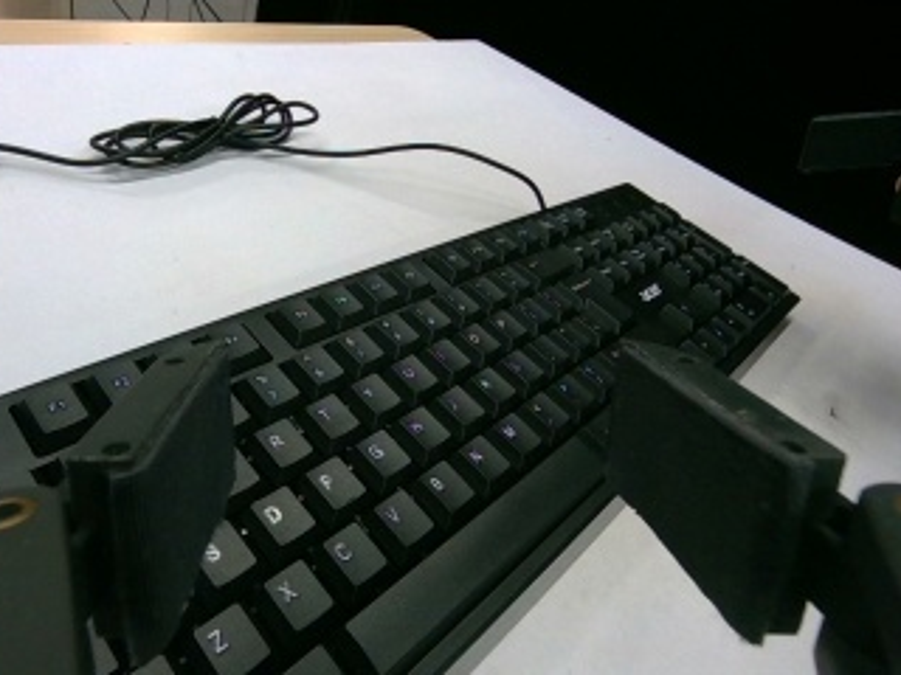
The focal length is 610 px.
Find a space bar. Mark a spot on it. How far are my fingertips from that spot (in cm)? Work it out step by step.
Where the fingertips would meet: at (426, 378), depth ≈ 11.4 cm
Space bar: at (398, 628), depth ≈ 15.0 cm
Ahead = object depth - fingertip depth = 15.0 - 11.4 = 3.6 cm
Right of the fingertips ≈ -0.4 cm
Down from the fingertips ≈ 6.4 cm
Straight-line distance = √(ahead² + right² + down²) = √(3.6² + (-0.4)² + 6.4²) = 7.4 cm
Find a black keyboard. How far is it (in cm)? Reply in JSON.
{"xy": [420, 372], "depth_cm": 21.4}
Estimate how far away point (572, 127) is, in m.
0.519
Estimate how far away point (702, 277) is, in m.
0.337
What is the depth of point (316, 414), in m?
0.188
